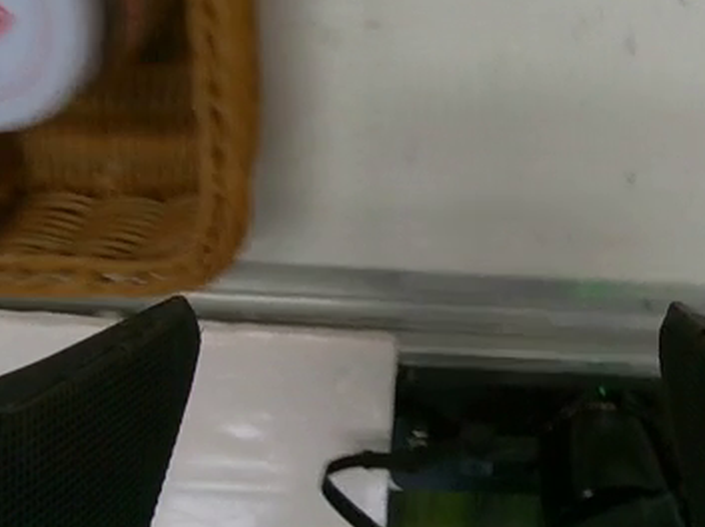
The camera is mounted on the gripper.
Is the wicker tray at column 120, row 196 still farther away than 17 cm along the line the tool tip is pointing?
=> no
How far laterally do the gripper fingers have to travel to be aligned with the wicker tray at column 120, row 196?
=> left 13.3 cm
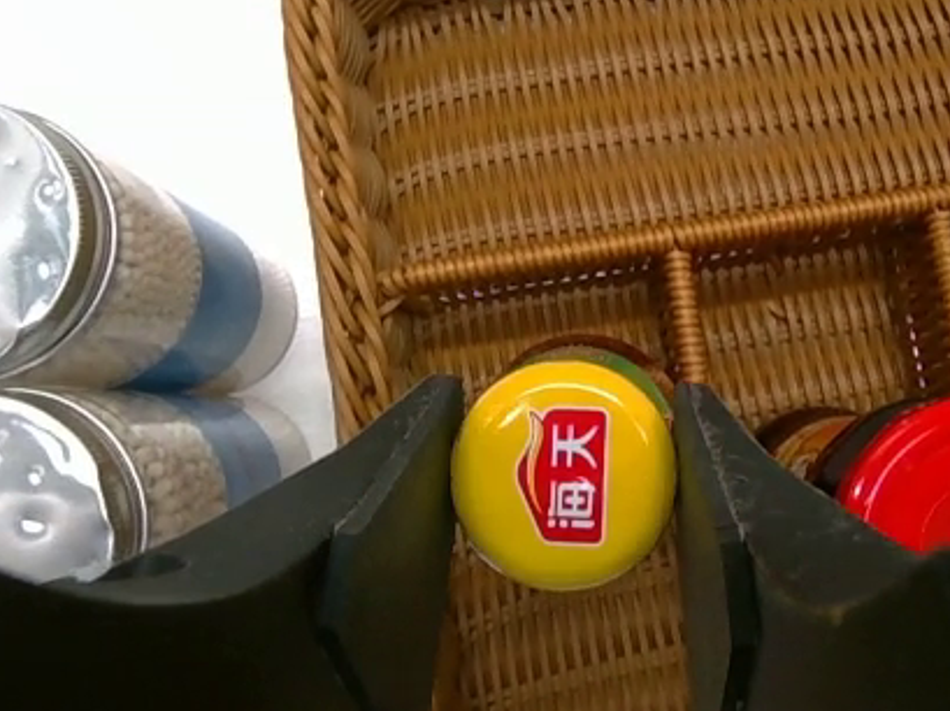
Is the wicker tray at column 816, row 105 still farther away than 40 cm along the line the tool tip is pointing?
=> no
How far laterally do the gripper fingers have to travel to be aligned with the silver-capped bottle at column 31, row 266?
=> left 10.6 cm
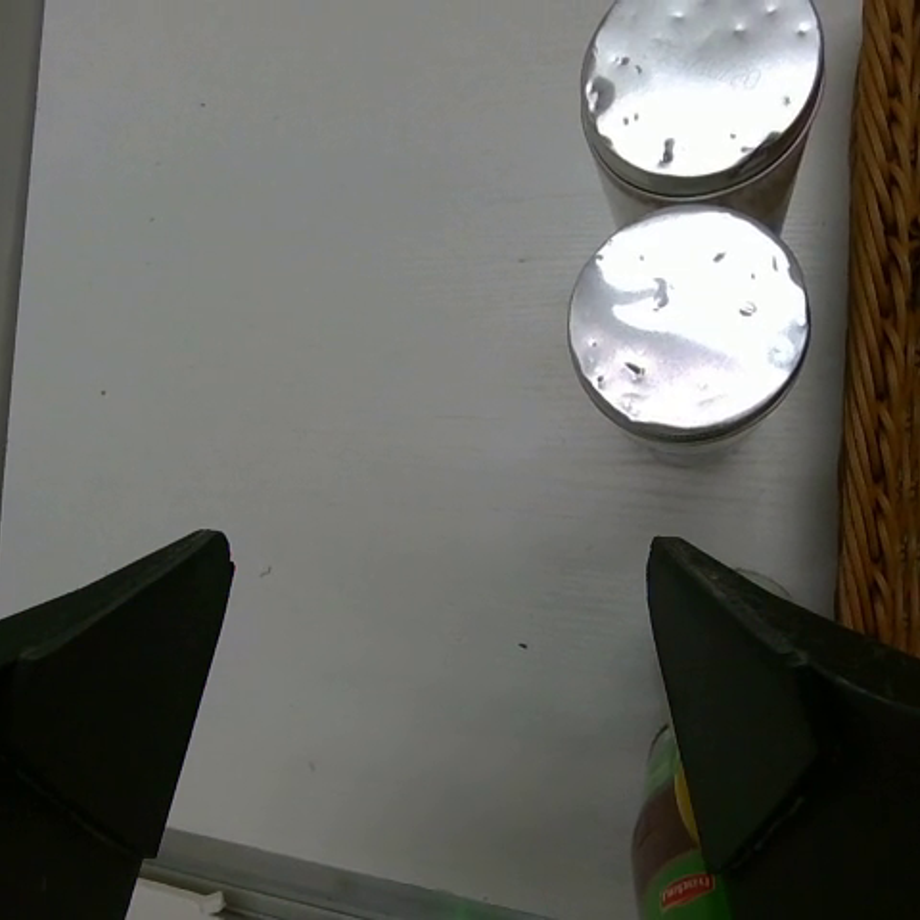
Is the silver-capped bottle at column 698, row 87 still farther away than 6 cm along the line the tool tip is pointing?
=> yes
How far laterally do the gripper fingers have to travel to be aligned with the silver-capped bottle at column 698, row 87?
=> right 6.3 cm
